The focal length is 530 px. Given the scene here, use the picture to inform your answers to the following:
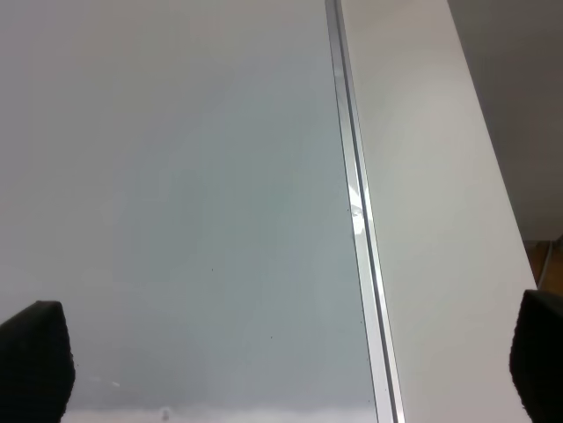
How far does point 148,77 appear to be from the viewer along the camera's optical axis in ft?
1.77

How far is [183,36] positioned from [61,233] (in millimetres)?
271

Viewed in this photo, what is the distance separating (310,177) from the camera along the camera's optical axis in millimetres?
491

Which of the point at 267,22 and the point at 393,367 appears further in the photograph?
the point at 267,22

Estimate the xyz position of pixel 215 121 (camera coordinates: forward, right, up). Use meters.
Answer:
(0.517, -0.065, 0.088)

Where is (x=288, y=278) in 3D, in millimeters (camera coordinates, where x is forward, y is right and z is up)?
(427, 4, -53)

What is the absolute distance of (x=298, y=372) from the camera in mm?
384

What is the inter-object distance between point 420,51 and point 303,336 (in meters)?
0.39

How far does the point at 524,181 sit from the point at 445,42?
0.70 metres

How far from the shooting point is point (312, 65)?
1.912ft

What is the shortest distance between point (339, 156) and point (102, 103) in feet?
0.76

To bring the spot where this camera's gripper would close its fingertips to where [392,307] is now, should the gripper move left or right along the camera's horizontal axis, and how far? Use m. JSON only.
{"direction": "right", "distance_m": 0.084}

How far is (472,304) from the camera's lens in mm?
437

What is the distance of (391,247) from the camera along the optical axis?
18.07 inches

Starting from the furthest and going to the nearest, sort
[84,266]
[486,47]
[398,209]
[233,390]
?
[486,47], [398,209], [84,266], [233,390]

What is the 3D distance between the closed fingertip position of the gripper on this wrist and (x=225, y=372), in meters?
0.27

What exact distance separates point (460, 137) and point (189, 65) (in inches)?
11.34

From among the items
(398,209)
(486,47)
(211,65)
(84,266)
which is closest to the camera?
(84,266)

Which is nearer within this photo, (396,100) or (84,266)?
(84,266)

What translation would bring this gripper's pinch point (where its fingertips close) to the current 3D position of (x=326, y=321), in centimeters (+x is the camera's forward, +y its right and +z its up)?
(29.0, 3.1, -5.3)

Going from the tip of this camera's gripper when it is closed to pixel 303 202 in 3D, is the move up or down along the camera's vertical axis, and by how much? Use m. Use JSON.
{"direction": "up", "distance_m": 0.039}

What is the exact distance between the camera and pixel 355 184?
0.49 meters

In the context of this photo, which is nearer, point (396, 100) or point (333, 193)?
point (333, 193)

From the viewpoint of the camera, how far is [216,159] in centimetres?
49.0

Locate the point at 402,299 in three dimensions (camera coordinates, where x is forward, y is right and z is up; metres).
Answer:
(0.431, 0.095, -0.070)

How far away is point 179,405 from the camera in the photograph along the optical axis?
0.36 metres

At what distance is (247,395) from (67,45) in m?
0.40
